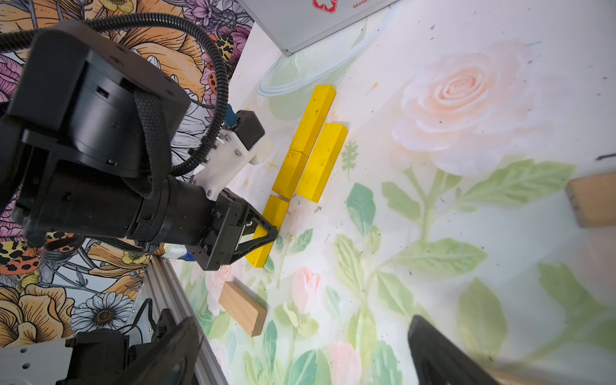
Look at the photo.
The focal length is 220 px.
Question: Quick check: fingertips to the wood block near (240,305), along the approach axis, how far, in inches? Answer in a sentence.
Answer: In the pointing direction, the distance still to close between the jaws and the wood block near (240,305) is 5.3 inches.

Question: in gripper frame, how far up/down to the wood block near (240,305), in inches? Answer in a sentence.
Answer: The up/down move of the end effector in its own frame that lines it up with the wood block near (240,305) is 6.1 inches down.

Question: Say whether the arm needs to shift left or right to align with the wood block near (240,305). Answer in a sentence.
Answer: The lateral correction needed for the wood block near (240,305) is to the left.

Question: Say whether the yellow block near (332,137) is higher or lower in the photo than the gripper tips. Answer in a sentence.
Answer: In the photo, the yellow block near (332,137) appears higher than the gripper tips.

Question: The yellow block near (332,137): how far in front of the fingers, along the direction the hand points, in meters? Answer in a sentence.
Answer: Moving straight along its axis, the tool tip reaches the level of the yellow block near (332,137) after 0.199 meters.

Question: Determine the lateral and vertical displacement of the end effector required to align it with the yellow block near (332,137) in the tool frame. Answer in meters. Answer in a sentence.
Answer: In the gripper's frame, pointing the fingers straight at the yellow block near (332,137) calls for a shift of 0.034 meters right and 0.036 meters up.

